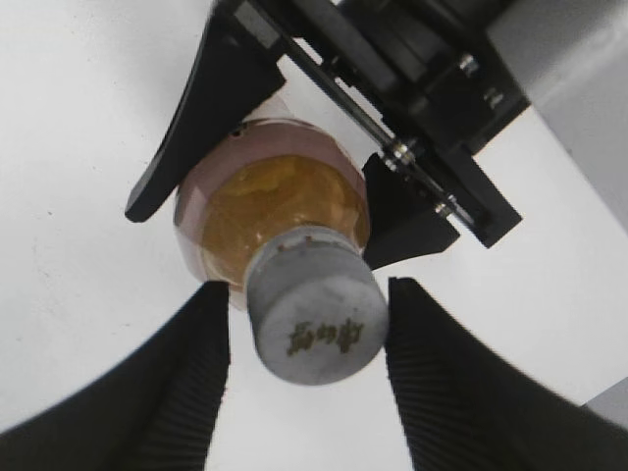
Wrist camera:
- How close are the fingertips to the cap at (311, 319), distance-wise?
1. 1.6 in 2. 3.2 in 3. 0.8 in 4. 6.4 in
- 3
